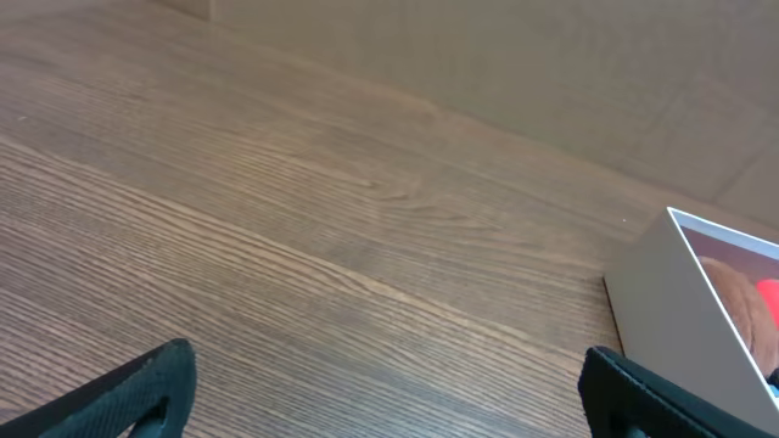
State the lateral offset of the brown plush with respect to the gripper tips. Answer in centimeters.
Answer: Just about 25.2 centimetres right.
Would the brown plush remain out ahead of the end effector after it moves 6.6 centimetres forward? Yes or no?
Answer: yes
